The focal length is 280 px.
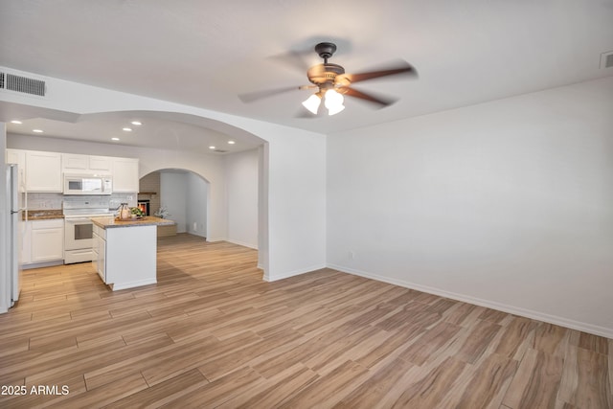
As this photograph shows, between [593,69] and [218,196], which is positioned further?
[218,196]

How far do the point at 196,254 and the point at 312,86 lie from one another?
18.2 feet

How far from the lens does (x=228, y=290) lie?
13.8ft

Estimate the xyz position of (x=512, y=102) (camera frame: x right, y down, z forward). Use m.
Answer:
(2.45, -1.22, 3.37)

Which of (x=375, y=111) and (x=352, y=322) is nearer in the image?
(x=352, y=322)

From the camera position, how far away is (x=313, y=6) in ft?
5.72

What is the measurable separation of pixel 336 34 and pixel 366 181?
3069 mm

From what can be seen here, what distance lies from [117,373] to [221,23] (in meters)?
2.73

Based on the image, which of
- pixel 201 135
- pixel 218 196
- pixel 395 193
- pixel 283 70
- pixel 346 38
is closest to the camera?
pixel 346 38

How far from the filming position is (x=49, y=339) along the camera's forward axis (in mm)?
2725

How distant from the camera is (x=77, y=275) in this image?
493cm

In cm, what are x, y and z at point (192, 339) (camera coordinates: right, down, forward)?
(-111, 132, 276)

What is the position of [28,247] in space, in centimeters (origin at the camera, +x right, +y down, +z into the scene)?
(-516, 80, 526)

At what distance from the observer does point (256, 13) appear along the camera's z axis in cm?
183

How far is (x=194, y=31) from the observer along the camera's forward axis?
6.64ft

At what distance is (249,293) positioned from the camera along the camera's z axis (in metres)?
4.08

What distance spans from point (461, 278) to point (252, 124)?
3.74 meters

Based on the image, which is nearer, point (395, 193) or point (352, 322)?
point (352, 322)

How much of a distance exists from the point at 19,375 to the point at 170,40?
111 inches

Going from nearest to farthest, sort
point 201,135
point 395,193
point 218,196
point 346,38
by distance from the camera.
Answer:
point 346,38 < point 395,193 < point 201,135 < point 218,196

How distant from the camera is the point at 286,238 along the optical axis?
495 cm

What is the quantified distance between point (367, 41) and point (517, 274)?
10.3ft

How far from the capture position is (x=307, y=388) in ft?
6.86
